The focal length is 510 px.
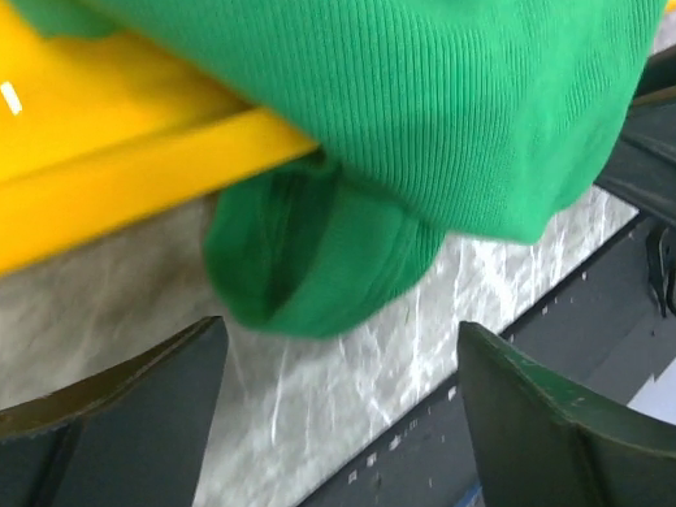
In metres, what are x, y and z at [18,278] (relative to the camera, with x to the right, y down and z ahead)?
(-0.087, 0.007, 0.142)

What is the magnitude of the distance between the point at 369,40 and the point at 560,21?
0.166 feet

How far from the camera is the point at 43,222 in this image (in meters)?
0.090

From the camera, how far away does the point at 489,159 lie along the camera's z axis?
11.7cm

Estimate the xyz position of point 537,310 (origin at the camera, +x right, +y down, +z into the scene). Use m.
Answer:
(0.112, 0.032, 0.279)

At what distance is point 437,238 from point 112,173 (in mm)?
81

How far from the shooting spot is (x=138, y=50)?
0.491 feet

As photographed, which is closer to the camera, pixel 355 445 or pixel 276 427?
pixel 276 427

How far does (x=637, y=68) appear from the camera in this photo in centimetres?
14.2

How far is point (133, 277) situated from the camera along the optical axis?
0.158 m

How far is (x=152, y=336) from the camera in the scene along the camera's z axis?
0.535 ft

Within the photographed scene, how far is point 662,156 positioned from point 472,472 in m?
0.172

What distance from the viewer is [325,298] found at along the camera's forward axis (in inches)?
5.52

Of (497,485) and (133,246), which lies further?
(133,246)

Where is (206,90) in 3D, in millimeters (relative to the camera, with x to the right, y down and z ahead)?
(-41, -51, 161)

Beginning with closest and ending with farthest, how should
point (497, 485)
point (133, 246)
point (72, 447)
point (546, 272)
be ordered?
point (72, 447)
point (497, 485)
point (133, 246)
point (546, 272)

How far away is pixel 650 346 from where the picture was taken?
1.153 ft

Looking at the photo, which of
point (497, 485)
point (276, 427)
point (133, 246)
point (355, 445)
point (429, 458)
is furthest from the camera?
point (429, 458)

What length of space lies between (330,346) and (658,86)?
0.186m

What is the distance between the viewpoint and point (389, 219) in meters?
0.126

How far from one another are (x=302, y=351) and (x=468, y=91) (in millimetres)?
122
